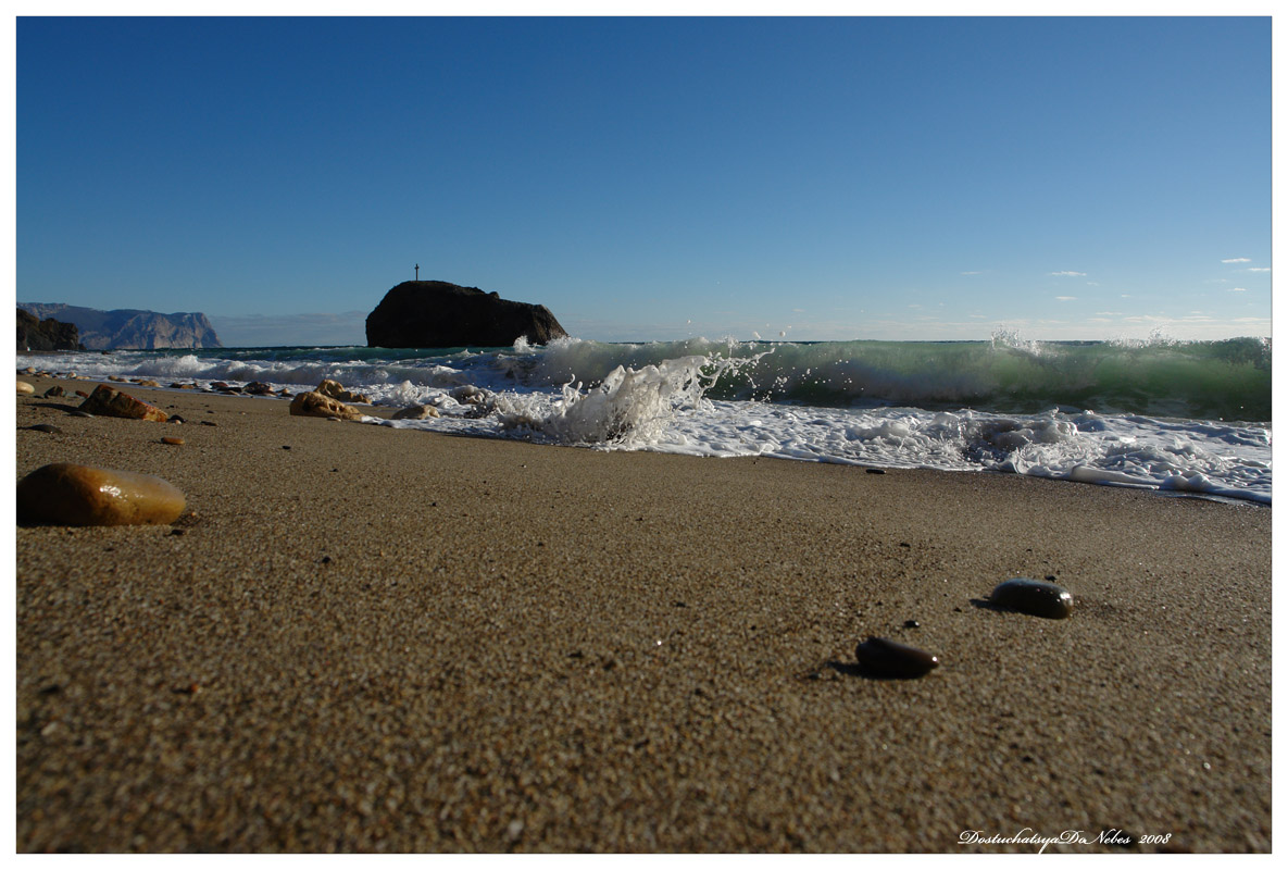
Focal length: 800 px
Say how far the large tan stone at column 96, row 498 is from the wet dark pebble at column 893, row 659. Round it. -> 47 cm
